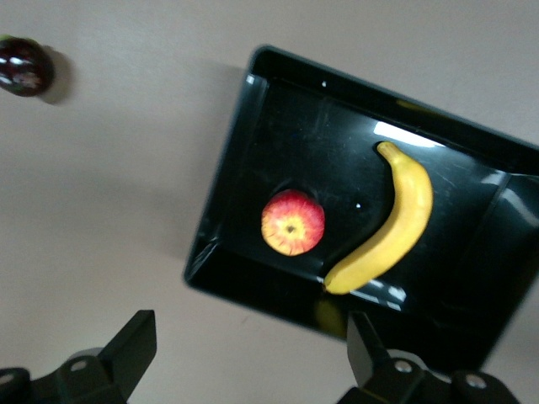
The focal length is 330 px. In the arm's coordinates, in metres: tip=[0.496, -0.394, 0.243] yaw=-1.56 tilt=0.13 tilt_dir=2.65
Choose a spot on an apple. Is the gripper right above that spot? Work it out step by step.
Apple: at (292, 216)
Where the gripper would land: (273, 230)
Gap right in the image ≈ 0.020 m
Gap up in the image ≈ 0.015 m
Image right, in the arm's axes = (cos(yaw), sin(yaw)) = (cos(-1.56), sin(-1.56)) = (0.011, -1.000)
Image up, in the arm's axes = (-sin(yaw), cos(yaw)) = (1.000, 0.011)
Move = gap right × image right + gap up × image up = 0.020 × (0.011, -1.000) + 0.015 × (1.000, 0.011) = (0.015, -0.020) m
Goal = tip + move = (0.496, -0.394) + (0.015, -0.020) = (0.511, -0.414) m
Distance to move = √(0.015² + (-0.020)²) = 0.025 m
Lined up (within 0.02 m)? 0.025 ≥ 0.02, so no
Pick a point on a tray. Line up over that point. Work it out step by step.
Tray: at (309, 124)
Where the gripper would land: (273, 230)
Gap right in the image ≈ 0.040 m
Gap up in the image ≈ 0.109 m
Image right, in the arm's axes = (cos(yaw), sin(yaw)) = (cos(-1.56), sin(-1.56)) = (0.011, -1.000)
Image up, in the arm's axes = (-sin(yaw), cos(yaw)) = (1.000, 0.011)
Move = gap right × image right + gap up × image up = 0.040 × (0.011, -1.000) + 0.109 × (1.000, 0.011) = (0.109, -0.039) m
Goal = tip + move = (0.496, -0.394) + (0.109, -0.039) = (0.605, -0.433) m
Distance to move = √(0.109² + (-0.039)²) = 0.116 m
Lined up before moving (within 0.02 m)? 0.116 ≥ 0.02, so no
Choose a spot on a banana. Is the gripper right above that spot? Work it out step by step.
Banana: at (405, 225)
Where the gripper would land: (273, 230)
Gap right in the image ≈ 0.143 m
Gap up in the image ≈ -0.002 m
Image right, in the arm's axes = (cos(yaw), sin(yaw)) = (cos(-1.56), sin(-1.56)) = (0.011, -1.000)
Image up, in the arm's axes = (-sin(yaw), cos(yaw)) = (1.000, 0.011)
Move = gap right × image right + gap up × image up = 0.143 × (0.011, -1.000) + (-0.002) × (1.000, 0.011) = (0.000, -0.143) m
Goal = tip + move = (0.496, -0.394) + (0.000, -0.143) = (0.496, -0.537) m
Distance to move = √(0.000² + (-0.143)²) = 0.143 m
Lined up (within 0.02 m)? 0.143 ≥ 0.02, so no
